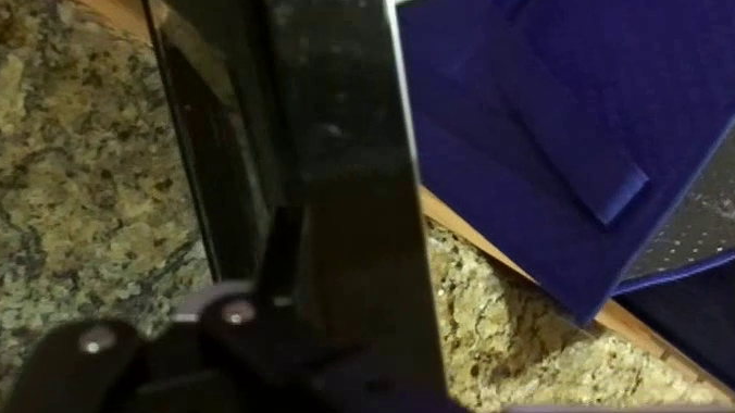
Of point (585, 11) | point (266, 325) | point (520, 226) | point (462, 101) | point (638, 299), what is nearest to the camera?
point (266, 325)

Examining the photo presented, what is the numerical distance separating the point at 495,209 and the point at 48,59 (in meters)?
0.268

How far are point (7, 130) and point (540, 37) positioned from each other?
1.078 ft

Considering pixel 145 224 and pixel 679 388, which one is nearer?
pixel 145 224

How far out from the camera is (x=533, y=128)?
471 millimetres

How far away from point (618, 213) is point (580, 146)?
47 mm

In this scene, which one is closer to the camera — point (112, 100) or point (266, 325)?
point (266, 325)

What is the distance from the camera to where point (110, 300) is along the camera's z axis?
477mm

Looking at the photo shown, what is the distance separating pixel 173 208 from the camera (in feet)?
1.546

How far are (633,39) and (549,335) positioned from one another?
24.5cm

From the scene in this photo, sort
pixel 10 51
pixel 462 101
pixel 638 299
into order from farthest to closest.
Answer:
pixel 638 299 → pixel 462 101 → pixel 10 51

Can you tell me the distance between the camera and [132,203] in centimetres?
46.1

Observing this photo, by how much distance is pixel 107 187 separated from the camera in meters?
0.453

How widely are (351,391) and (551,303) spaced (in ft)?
1.737

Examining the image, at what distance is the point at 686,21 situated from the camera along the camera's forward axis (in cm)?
44.1

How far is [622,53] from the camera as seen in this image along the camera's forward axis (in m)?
0.463

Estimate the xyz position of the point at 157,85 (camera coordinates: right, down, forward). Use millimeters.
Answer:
(-117, -68, 442)

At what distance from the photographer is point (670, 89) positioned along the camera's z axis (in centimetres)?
42.4

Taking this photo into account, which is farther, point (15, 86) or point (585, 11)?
point (585, 11)

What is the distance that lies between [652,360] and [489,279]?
0.617 ft

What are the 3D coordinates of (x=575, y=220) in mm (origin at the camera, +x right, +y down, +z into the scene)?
(113, 7, 430)

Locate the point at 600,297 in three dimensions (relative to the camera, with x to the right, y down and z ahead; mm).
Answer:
(117, 45, 401)

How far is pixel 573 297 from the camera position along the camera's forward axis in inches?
16.27
